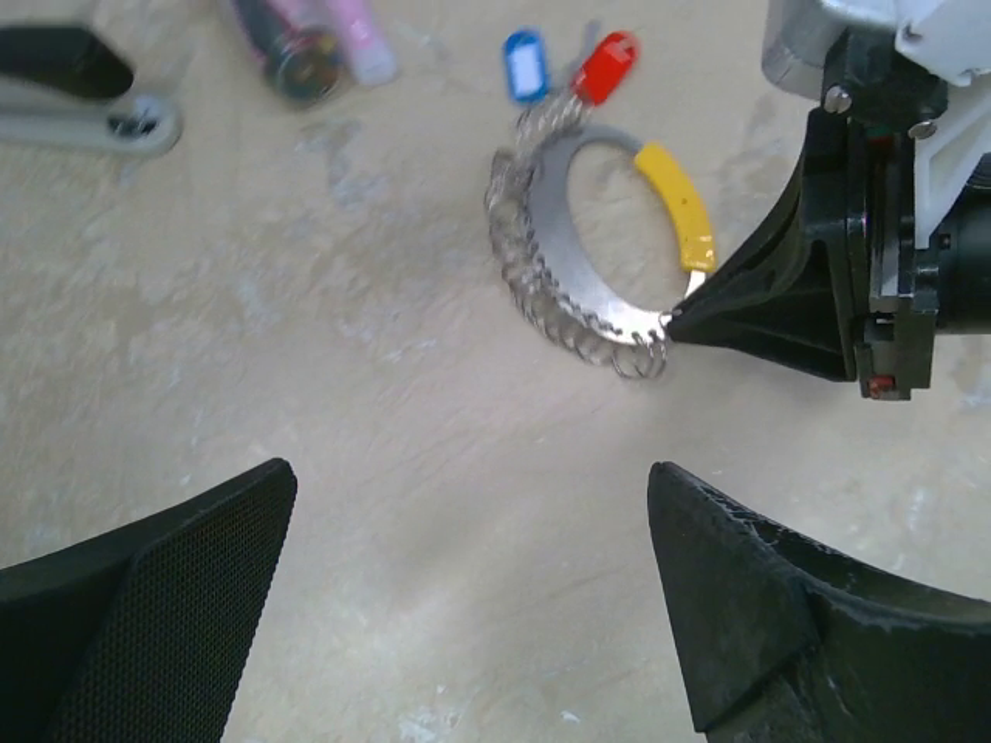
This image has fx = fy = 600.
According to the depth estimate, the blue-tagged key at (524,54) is 0.338 m from the camera.
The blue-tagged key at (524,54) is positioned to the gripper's right.
